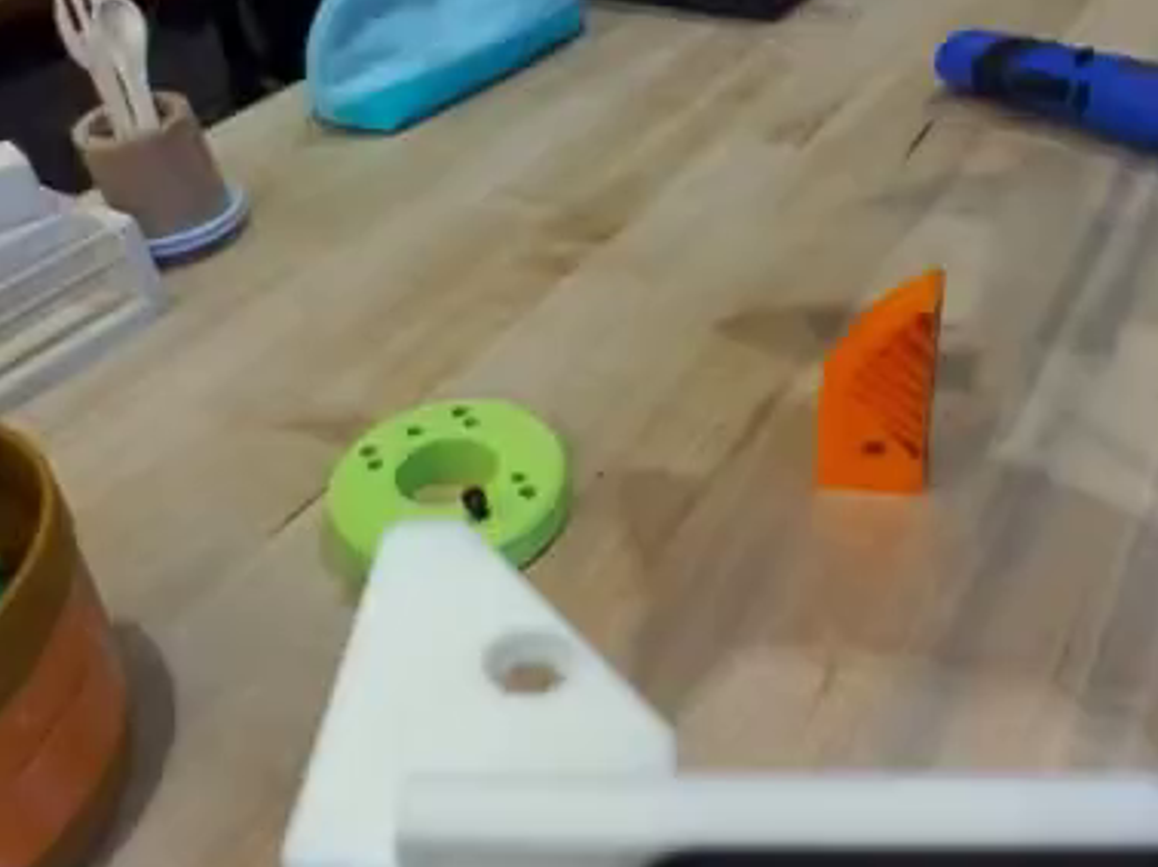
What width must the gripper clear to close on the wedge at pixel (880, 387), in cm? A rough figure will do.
4 centimeters
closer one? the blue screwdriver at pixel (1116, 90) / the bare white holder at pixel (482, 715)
The bare white holder
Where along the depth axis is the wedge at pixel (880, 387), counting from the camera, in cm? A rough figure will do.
39 centimeters
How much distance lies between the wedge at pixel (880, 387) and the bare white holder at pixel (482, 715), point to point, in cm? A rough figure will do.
30 centimeters
